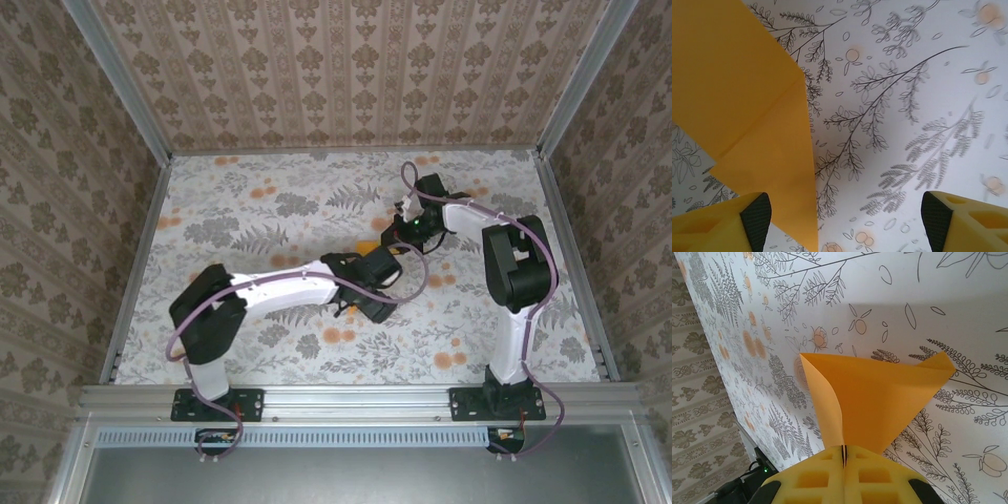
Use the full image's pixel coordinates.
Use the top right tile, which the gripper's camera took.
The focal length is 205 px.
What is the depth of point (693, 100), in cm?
14.1
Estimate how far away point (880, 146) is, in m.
0.14
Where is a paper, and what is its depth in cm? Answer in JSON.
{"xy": [750, 105], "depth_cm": 14.1}
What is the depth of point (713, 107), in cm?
14.1
